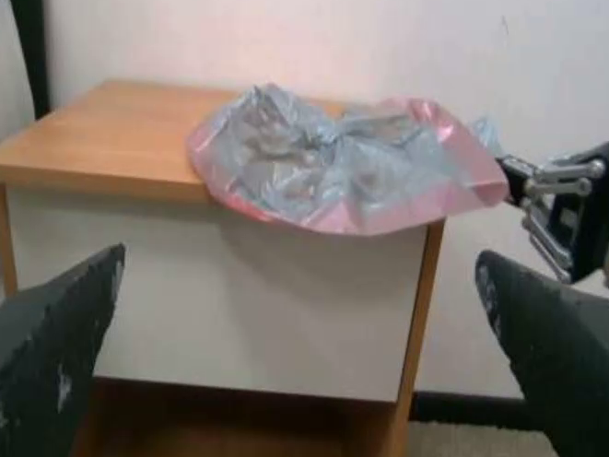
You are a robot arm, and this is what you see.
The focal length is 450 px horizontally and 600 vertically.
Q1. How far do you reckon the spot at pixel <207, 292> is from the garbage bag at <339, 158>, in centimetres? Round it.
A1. 14 cm.

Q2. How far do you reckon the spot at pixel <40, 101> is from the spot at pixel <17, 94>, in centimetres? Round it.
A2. 9 cm.

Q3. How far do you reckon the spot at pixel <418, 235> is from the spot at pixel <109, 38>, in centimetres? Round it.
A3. 49 cm.

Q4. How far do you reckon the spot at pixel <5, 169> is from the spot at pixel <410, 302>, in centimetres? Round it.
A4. 35 cm.

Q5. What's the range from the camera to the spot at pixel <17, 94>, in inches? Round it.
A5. 21 in.

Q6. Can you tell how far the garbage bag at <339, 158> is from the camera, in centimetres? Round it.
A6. 38 cm.

